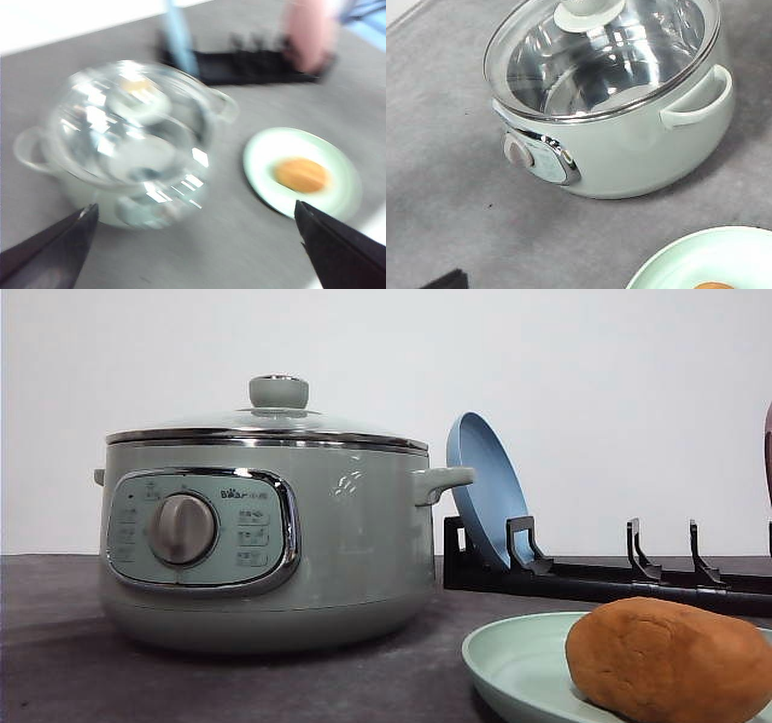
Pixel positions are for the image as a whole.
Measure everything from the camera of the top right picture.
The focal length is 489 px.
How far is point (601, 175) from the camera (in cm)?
46.4
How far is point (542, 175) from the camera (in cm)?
49.0
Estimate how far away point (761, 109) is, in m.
0.557
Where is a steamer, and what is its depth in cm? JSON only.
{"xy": [616, 92], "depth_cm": 59.3}
